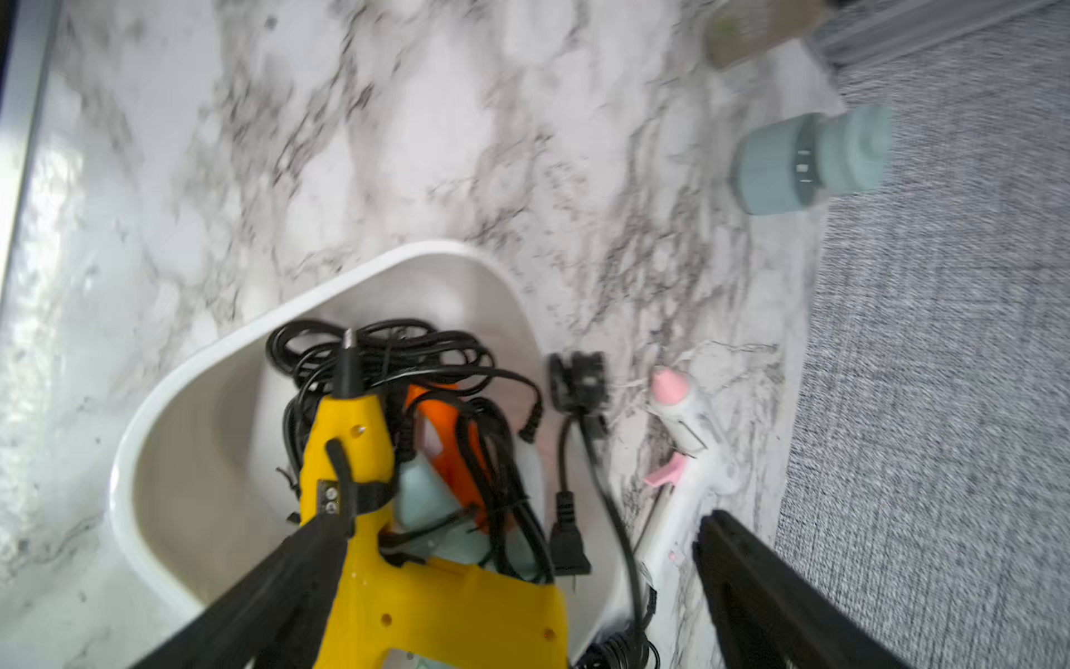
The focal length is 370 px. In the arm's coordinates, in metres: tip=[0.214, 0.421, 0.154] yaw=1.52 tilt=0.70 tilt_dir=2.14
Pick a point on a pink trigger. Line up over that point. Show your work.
Pink trigger: pixel (670, 472)
Where the gripper would land: (413, 432)
Error right in the picture ≈ 0.241 m
Error up in the picture ≈ -0.090 m
Picture right, in the arm's axes = (cos(yaw), sin(yaw)) = (cos(1.52), sin(1.52)) = (0.051, 0.999)
Picture up, in the arm's axes = (-sin(yaw), cos(yaw)) = (-0.999, 0.051)
Move = error right × picture right + error up × picture up = 0.241 × (0.051, 0.999) + (-0.090) × (-0.999, 0.051) = (0.102, 0.236) m
Target = tip + move = (0.214, 0.421) + (0.102, 0.236) = (0.316, 0.657) m
Distance to move = √(0.102² + 0.236²) = 0.257 m
Lined up before the move (within 0.02 m)? 0.257 ≥ 0.02, so no
